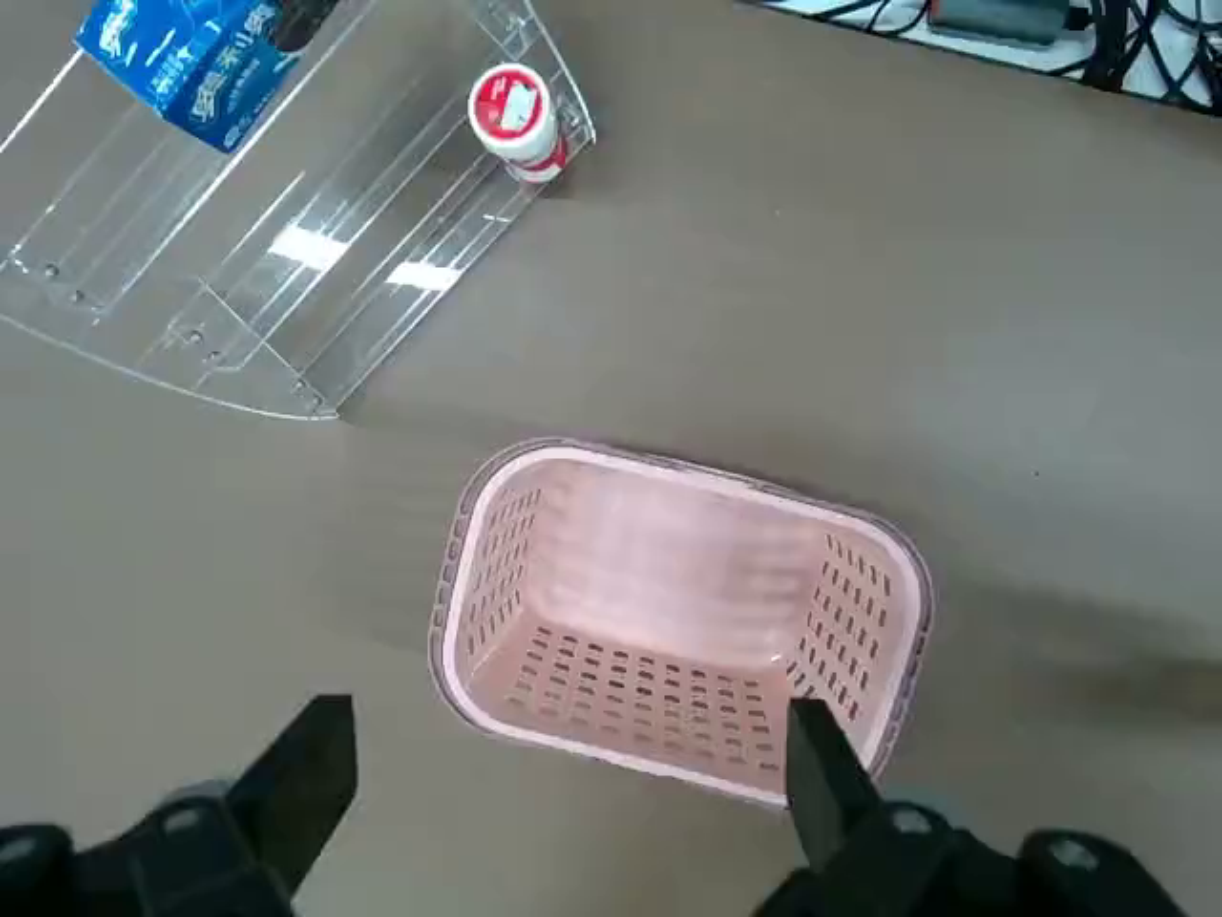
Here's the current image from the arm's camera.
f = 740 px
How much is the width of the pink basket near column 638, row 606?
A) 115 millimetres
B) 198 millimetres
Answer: B
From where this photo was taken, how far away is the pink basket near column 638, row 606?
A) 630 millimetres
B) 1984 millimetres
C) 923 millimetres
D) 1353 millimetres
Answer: A
